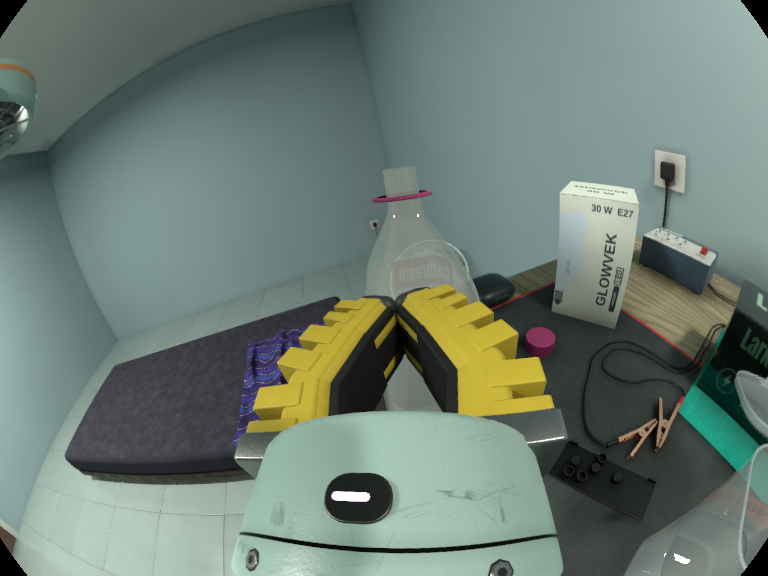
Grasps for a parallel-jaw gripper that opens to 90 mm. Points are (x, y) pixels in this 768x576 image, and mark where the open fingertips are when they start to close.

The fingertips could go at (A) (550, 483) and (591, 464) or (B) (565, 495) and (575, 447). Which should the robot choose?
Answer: B

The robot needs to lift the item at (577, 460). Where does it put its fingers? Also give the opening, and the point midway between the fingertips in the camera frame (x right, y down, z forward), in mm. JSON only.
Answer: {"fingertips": [[556, 442], [590, 505]], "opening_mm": 67, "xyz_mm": [150, 147, 147]}

